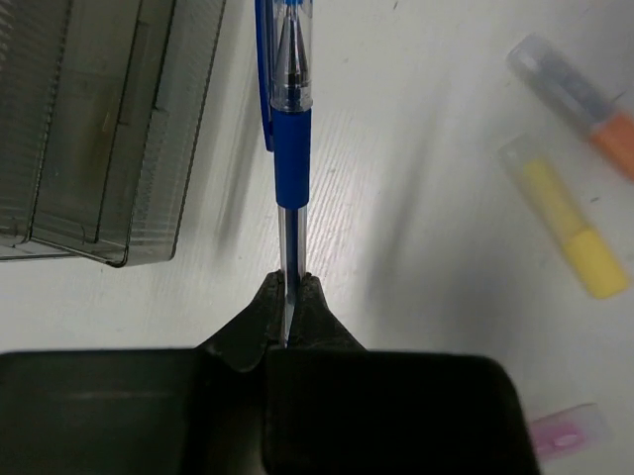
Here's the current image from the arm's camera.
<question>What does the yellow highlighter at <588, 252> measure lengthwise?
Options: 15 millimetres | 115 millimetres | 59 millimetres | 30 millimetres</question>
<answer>115 millimetres</answer>
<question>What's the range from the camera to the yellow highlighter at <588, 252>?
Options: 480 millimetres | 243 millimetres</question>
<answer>243 millimetres</answer>
